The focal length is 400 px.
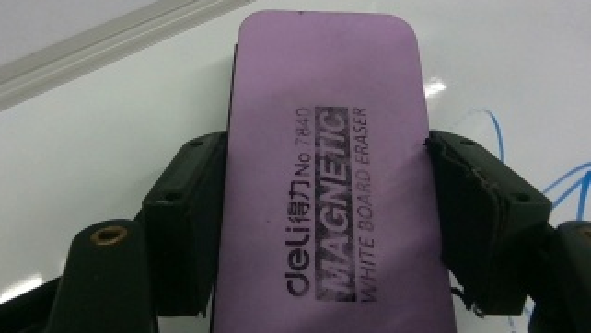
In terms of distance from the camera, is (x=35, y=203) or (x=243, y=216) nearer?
(x=243, y=216)

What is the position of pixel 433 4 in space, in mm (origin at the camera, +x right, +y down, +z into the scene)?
(53, -62, 150)

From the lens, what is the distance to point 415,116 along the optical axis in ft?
0.30

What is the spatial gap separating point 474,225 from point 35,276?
118 mm

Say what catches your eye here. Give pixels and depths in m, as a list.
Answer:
- purple eraser [332,205]: 0.084 m

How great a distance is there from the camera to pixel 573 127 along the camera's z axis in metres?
0.13

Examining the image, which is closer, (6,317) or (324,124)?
(6,317)

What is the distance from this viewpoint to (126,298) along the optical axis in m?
0.05

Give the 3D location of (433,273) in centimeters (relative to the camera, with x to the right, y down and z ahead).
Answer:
(2.7, 2.1, 8.0)

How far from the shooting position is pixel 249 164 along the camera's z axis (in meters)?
0.09

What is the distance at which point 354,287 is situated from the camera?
0.08m

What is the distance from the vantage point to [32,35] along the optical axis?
0.16 metres

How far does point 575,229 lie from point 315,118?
5.2 cm

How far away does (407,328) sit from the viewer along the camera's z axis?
7.6cm

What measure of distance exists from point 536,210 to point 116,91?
12.9 centimetres

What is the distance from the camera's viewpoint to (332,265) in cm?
8.0

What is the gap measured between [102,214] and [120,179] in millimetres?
12

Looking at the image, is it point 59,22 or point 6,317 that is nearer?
point 6,317
